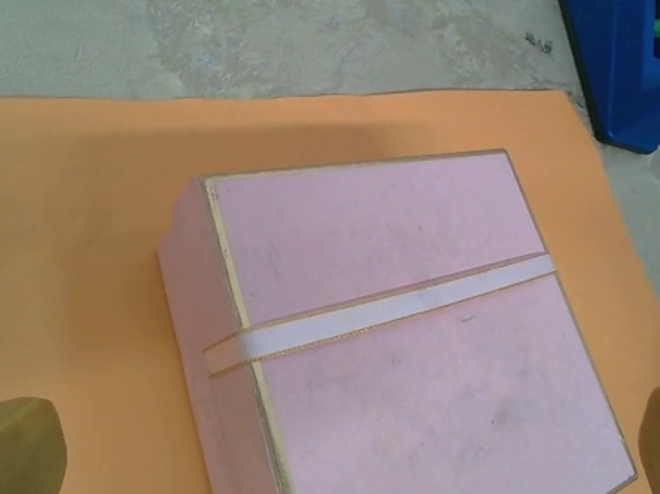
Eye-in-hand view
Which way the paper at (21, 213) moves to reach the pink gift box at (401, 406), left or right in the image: right.
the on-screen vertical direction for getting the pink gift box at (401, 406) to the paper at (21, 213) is up
